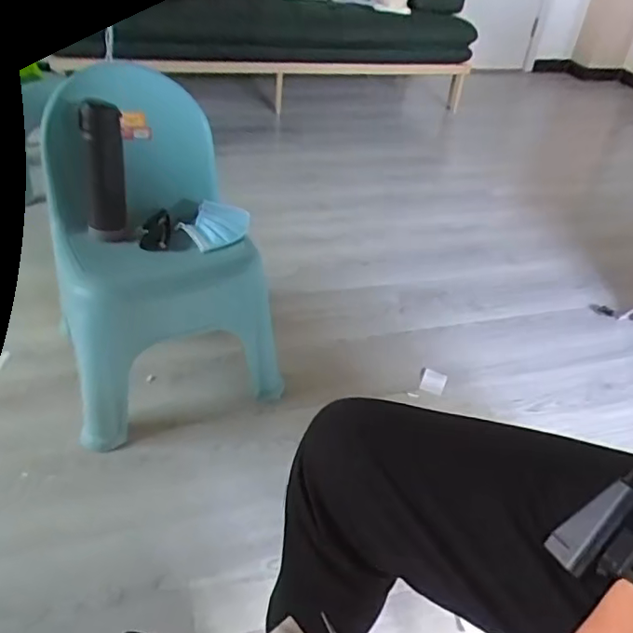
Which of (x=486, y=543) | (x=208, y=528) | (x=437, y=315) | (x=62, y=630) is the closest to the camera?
(x=486, y=543)

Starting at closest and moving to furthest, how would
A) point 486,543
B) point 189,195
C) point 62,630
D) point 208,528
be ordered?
point 486,543, point 62,630, point 208,528, point 189,195

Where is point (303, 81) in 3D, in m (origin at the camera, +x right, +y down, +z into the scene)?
(-0.066, -1.143, 2.646)

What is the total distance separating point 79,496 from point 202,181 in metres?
0.631

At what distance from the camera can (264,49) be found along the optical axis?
2.257 meters

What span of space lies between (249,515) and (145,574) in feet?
0.592

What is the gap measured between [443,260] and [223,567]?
1.222 meters

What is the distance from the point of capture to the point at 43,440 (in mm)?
1015

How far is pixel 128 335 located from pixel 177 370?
28.6cm

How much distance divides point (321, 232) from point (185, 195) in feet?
2.522

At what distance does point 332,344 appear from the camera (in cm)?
134.3

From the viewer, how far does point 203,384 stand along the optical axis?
3.942ft

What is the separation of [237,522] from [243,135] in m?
1.731

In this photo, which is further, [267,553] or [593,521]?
[267,553]

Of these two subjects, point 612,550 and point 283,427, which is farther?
point 283,427

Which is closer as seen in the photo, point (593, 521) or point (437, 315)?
point (593, 521)

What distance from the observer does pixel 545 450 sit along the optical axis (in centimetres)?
44.5

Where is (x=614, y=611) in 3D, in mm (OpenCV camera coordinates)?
(171, 168, 311)

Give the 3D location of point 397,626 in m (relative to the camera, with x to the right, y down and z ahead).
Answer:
(0.117, 0.450, 0.791)

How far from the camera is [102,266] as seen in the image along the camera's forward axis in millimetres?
920

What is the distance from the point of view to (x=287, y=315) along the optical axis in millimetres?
1331

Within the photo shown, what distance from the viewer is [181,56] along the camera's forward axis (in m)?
2.313

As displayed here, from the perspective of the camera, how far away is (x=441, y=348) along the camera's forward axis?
1.381 meters
